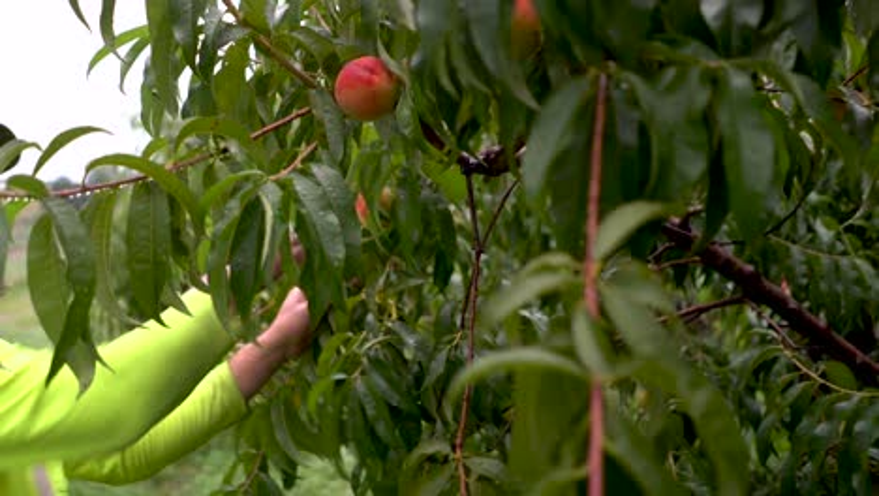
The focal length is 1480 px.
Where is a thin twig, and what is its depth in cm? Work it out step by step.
Position in the image: (707, 309)
Opposite edges: (660, 320), (744, 297)
Size in pixels = sqrt((744 - 660)^2 + (320 - 297)^2) = 87 px
Actual size: about 10.8 cm
Depth = focal length * actual size / size in pixels = 1480 * 10.8 / 87 = 183.7 cm
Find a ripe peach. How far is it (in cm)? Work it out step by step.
Position in the image: (367, 89)
Opposite edges: (359, 59), (374, 119)
Size in pixels = sqrt((374 - 359)^2 + (119 - 59)^2) = 62 px
Actual size: about 5.9 cm
Depth = focal length * actual size / size in pixels = 1480 * 5.9 / 62 = 140.8 cm
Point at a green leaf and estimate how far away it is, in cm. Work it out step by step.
Position in the image: (81, 290)
Opposite edges: (66, 201), (81, 389)
Size in pixels = sqrt((81 - 66)^2 + (389 - 201)^2) = 189 px
Actual size: about 15.8 cm
Depth = focal length * actual size / size in pixels = 1480 * 15.8 / 189 = 123.7 cm
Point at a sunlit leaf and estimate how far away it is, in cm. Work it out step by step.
Position in the image: (64, 141)
Opposite edges: (34, 166), (92, 126)
Size in pixels = sqrt((92 - 34)^2 + (166 - 126)^2) = 70 px
Actual size: about 6.3 cm
Depth = focal length * actual size / size in pixels = 1480 * 6.3 / 70 = 133.2 cm
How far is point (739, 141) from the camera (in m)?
1.07
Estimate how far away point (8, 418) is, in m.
1.75
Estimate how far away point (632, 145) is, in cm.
110.4
